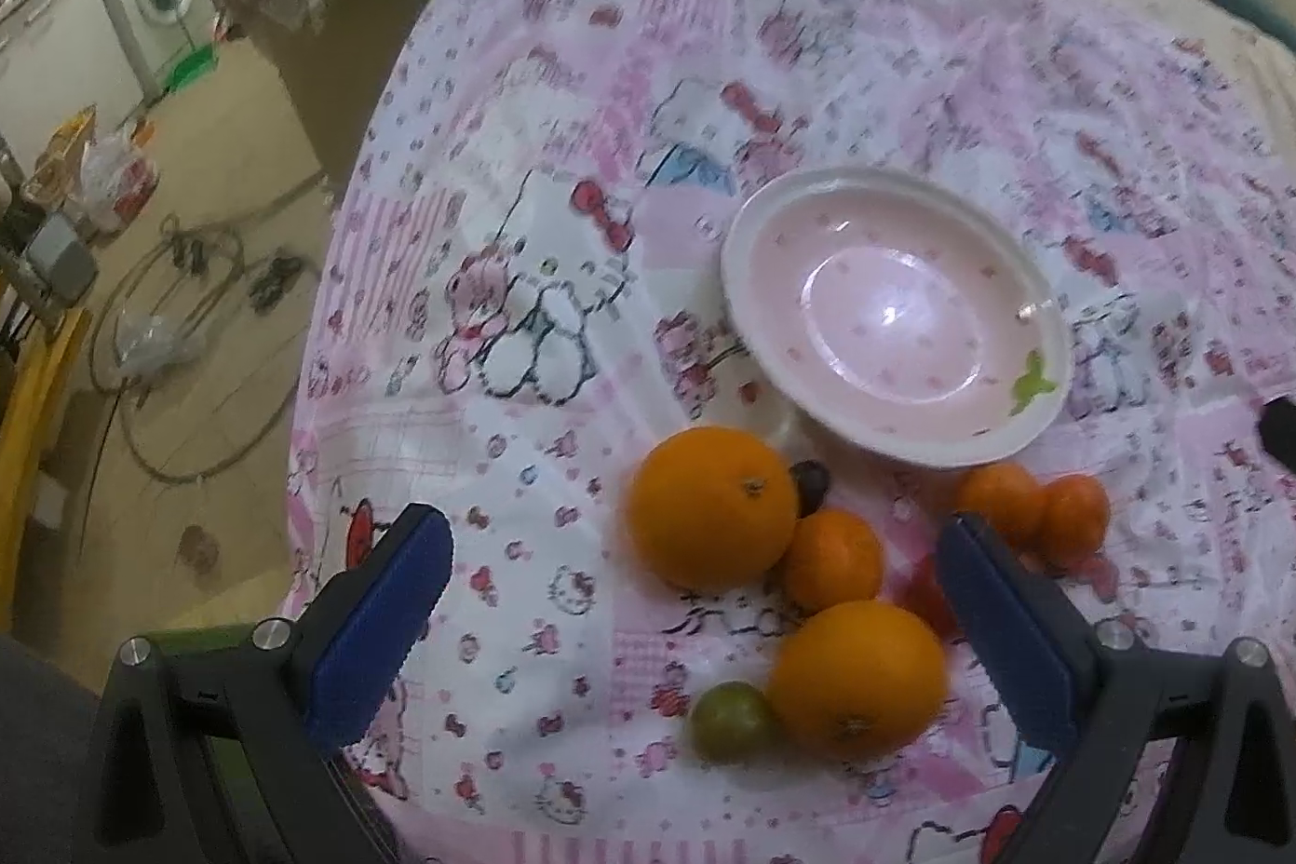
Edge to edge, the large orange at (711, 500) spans 0.06 m.
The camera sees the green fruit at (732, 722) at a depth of 0.16 m.
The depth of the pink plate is 0.31 m.
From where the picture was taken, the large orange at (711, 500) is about 0.19 m away.
